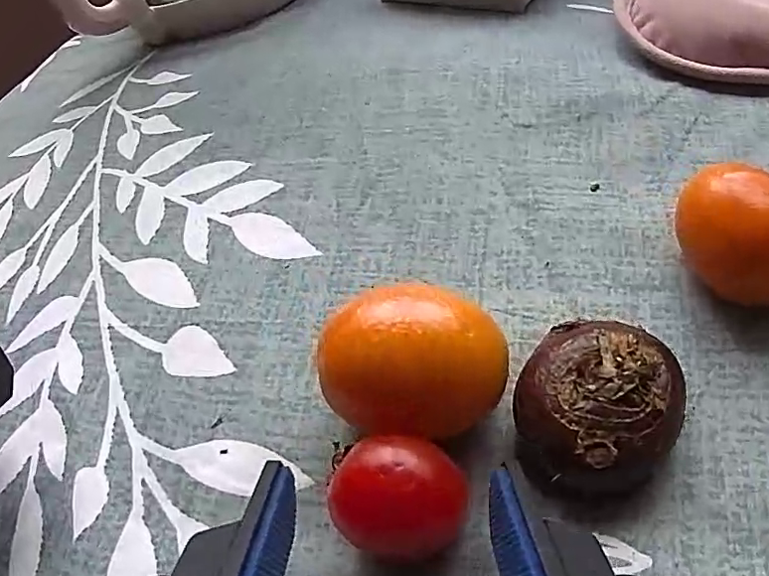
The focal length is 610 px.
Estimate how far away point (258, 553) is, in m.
0.09
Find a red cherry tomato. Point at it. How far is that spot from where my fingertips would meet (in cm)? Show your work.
Where the fingertips would meet: pixel (392, 495), depth ≈ 12.9 cm
Red cherry tomato: pixel (395, 498), depth ≈ 11.8 cm
Forward = object depth - fingertip depth = 11.8 - 12.9 = -1.1 cm
Right of the fingertips ≈ 0.1 cm
Down from the fingertips ≈ -0.3 cm
Total distance = √(forward² + right² + down²) = √((-1.1)² + 0.1² + (-0.3)²) = 1.1 cm
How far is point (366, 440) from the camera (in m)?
0.13
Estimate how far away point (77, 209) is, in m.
0.25
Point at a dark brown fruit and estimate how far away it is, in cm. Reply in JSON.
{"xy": [600, 394], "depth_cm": 12.4}
